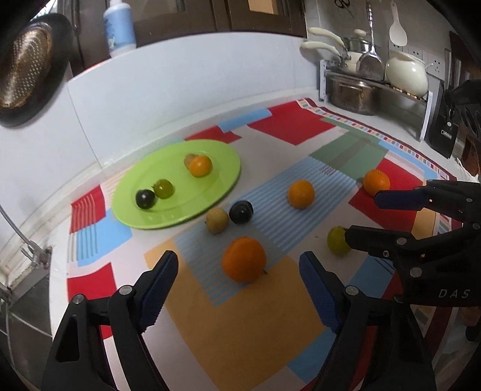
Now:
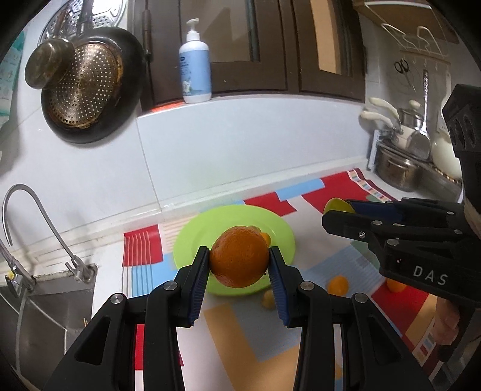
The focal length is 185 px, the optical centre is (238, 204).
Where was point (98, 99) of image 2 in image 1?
[32, 74]
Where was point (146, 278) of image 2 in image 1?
[91, 238]
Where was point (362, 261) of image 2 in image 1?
[327, 170]
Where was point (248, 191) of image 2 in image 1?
[187, 128]
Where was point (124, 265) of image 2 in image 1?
[71, 232]
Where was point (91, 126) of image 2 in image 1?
[27, 102]
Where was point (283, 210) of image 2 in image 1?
[227, 139]
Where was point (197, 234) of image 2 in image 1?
[136, 181]
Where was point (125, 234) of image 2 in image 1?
[72, 204]
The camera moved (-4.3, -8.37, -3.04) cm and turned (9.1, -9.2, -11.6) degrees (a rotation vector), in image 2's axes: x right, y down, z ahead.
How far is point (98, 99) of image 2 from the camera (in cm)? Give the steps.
Same point in image 1: (32, 74)
Lens distortion: too large to triangulate
Depth by eye ≈ 19.3 cm
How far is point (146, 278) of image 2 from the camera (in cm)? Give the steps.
Same point in image 1: (91, 238)
Lens distortion: too large to triangulate
Depth by eye ≈ 27.6 cm
